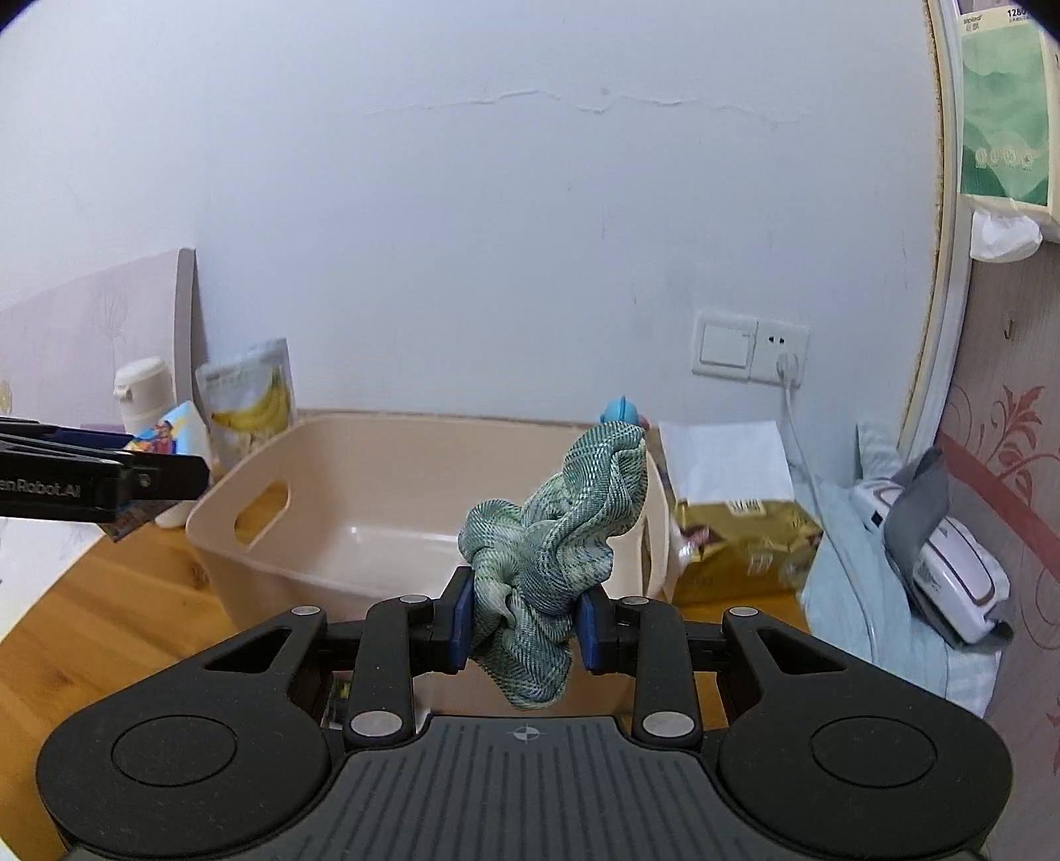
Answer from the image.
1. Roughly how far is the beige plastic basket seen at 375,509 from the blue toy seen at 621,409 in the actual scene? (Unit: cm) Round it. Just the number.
31
